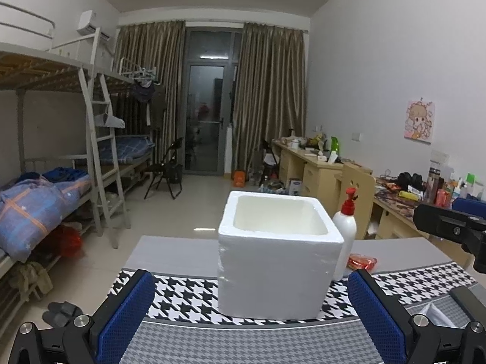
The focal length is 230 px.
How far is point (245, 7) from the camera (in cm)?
294.5
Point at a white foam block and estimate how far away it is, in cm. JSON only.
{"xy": [279, 244], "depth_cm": 30.0}
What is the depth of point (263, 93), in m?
3.520
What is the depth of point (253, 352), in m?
0.291
